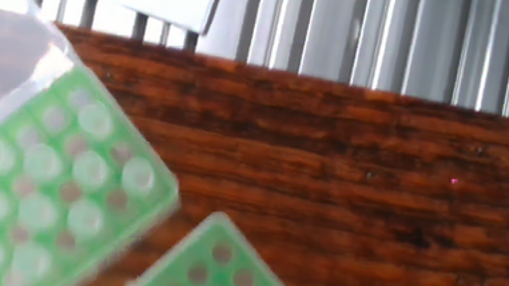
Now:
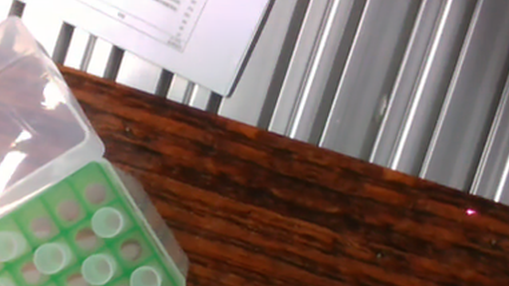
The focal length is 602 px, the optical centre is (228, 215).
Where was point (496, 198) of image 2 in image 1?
[477, 104]
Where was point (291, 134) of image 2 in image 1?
[270, 64]
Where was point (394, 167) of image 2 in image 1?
[375, 87]
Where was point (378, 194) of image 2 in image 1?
[362, 114]
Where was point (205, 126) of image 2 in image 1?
[184, 65]
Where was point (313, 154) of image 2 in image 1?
[293, 82]
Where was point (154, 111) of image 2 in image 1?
[132, 55]
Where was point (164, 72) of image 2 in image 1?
[139, 16]
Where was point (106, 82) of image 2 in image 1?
[82, 30]
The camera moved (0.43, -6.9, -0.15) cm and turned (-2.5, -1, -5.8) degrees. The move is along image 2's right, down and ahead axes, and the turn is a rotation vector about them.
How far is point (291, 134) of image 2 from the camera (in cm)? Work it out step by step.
Same point in image 1: (270, 64)
Lens distortion: small
With the camera's turn undone = (270, 64) rotated by (2.5, 1, 5.8) degrees = (298, 41)
Disparity in y = 41 - 134 = -93 px
Pixels from centre = 41 - 215 = -174 px
Depth = (focal length * move down - pixels from centre * move ahead) / disparity = (602 * (-6.9) - (-174) * (-0.15)) / (-93) = (-4153.8 - 26.1) / (-93) = -4179.9 / (-93) = 44.9 cm
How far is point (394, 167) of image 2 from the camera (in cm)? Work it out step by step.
Same point in image 1: (375, 87)
Lens distortion: small
With the camera's turn undone = (375, 87) rotated by (2.5, 1, 5.8) degrees = (401, 75)
Disparity in y = 75 - 167 = -92 px
Pixels from centre = 75 - 215 = -140 px
Depth = (focal length * move down - pixels from centre * move ahead) / disparity = (602 * (-6.9) - (-140) * (-0.15)) / (-92) = (-4153.8 - 21) / (-92) = -4174.8 / (-92) = 45.4 cm
